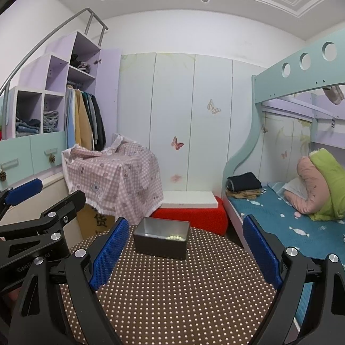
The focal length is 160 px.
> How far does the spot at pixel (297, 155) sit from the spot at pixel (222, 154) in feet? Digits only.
3.2
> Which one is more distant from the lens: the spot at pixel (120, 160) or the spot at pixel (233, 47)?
spot at pixel (233, 47)
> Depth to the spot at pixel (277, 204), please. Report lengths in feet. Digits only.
4.1
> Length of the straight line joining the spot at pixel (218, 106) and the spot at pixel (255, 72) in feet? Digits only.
2.0
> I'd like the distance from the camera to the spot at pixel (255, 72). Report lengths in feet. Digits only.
4.5
